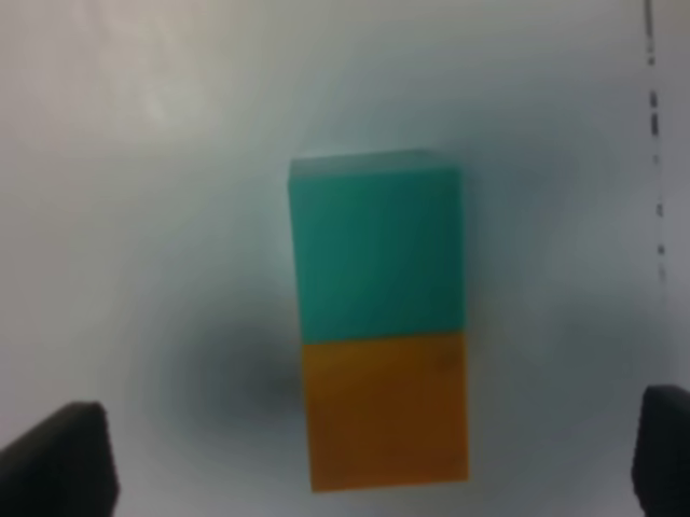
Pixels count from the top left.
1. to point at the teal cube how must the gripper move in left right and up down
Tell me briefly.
To aim the arm at the teal cube, jog it 0.4cm right and 2.5cm up.
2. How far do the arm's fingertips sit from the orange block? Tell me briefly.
Distance from the claw tips to the orange block is estimated at 4.6cm.
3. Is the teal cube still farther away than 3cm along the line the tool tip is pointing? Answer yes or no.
yes
